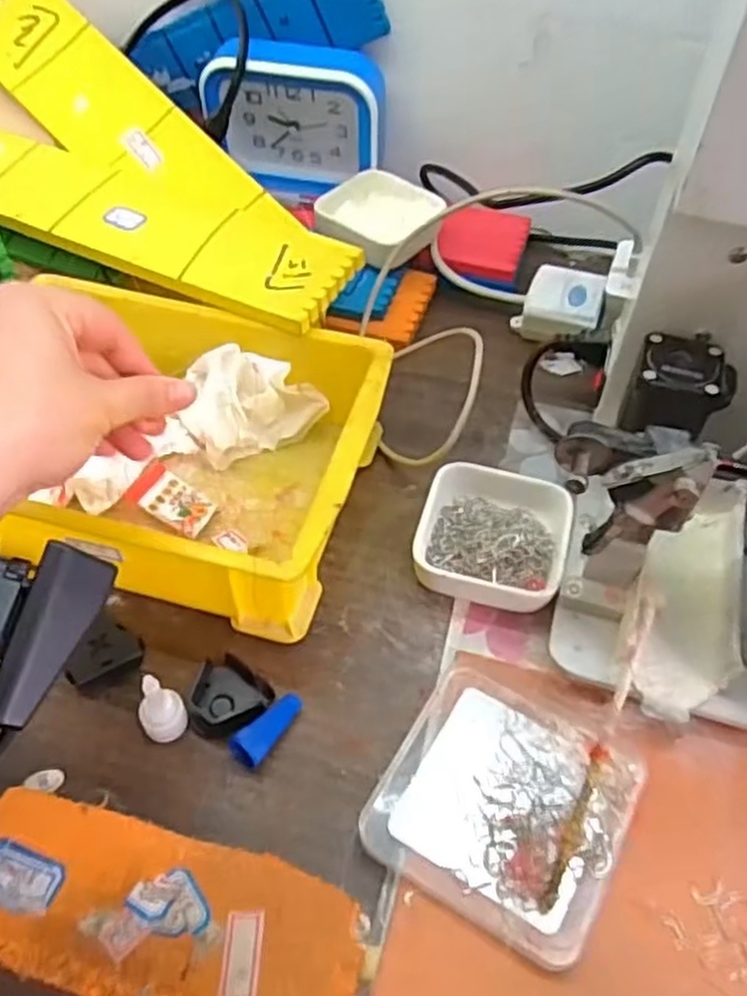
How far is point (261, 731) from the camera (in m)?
0.371
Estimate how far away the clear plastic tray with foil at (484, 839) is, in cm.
36.0
